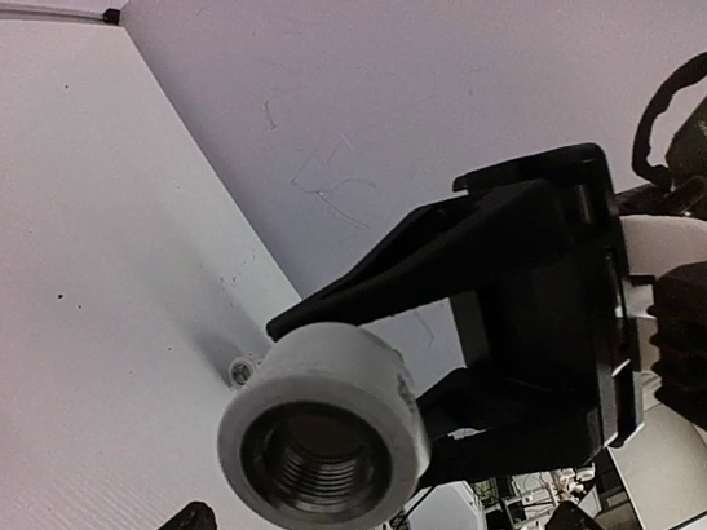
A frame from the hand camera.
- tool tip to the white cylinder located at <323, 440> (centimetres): 3
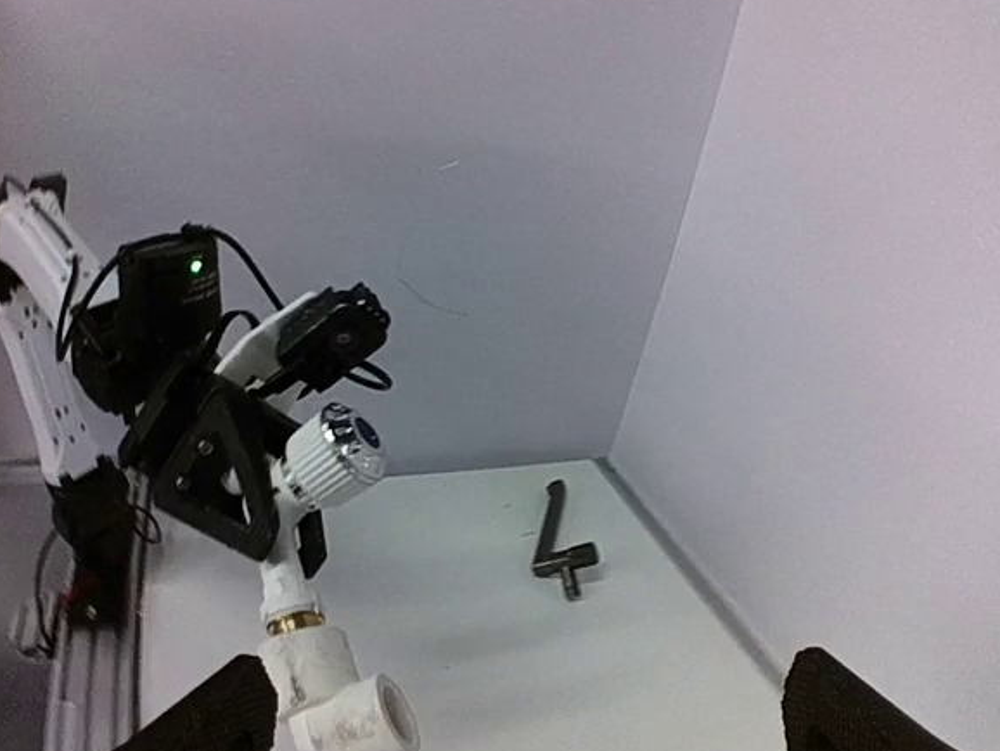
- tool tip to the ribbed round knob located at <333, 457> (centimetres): 16
